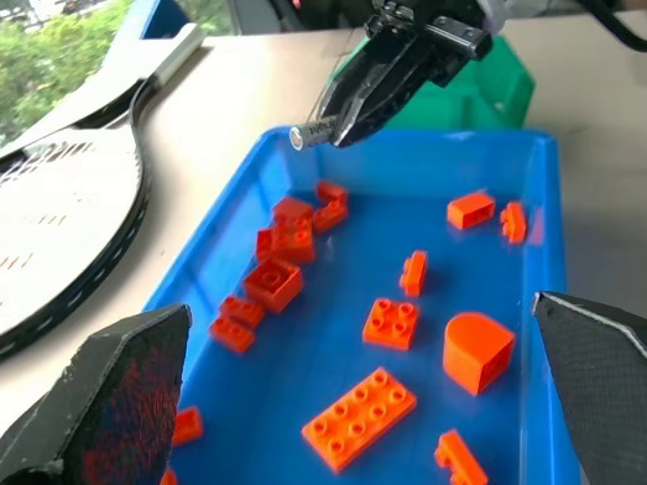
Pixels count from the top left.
> Looking at the picture, what's the actual width of the orange brick @ [370, 410]? (Unit: inches)
Roughly 1.2 inches
> Along whichever side is longest, how long is the orange brick @ [370, 410]? (Unit: inches)
Roughly 2.3 inches
